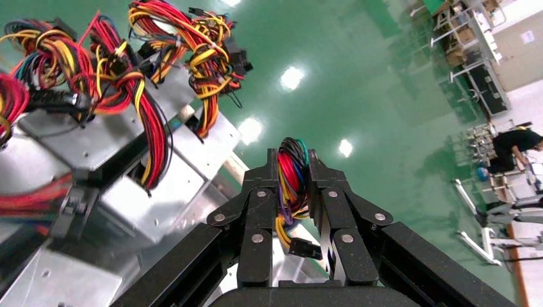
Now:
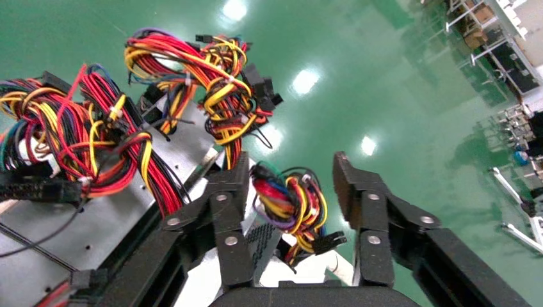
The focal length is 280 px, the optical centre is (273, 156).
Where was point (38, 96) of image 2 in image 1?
[51, 36]
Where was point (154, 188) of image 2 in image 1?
[144, 118]
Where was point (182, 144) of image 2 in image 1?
[167, 95]
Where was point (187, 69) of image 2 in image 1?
[179, 33]
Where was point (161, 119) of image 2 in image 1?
[152, 72]
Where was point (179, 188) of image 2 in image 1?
[164, 124]
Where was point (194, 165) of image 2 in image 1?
[176, 112]
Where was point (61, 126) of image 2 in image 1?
[73, 59]
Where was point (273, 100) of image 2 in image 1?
[245, 67]
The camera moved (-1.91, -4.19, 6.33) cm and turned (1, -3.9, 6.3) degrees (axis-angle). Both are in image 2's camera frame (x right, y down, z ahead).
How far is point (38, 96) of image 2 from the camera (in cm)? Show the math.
Match in image 1: (51, 36)
Lens distortion: small
With the camera's turn undone = (51, 36) rotated by (-1, 3.9, -6.3) degrees = (71, 70)
Disparity in x = 71 − 38 = 33 px
Pixels from centre = 71 − 273 = -202 px
Depth = (focal length × move right − pixels from centre × move ahead) ÷ disparity = (280 × (-1.91) − (-202) × 6.33) ÷ 33 = (-534.8 − (-1278.66)) ÷ 33 = 743.86 ÷ 33 = 22.5 cm
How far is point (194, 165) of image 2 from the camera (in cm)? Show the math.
Match in image 1: (176, 112)
Lens distortion: small
With the camera's turn undone = (176, 112) rotated by (-1, 3.9, -6.3) degrees = (193, 127)
Disparity in y = 127 − 165 = -38 px
Pixels from centre = 127 − 156 = -29 px
Depth = (focal length × move down − pixels from centre × move ahead) ÷ disparity = (280 × (-4.19) − (-29) × 6.33) ÷ (-38) = (-1173.2 − (-183.57)) ÷ (-38) = -989.63 ÷ (-38) = 26.0 cm
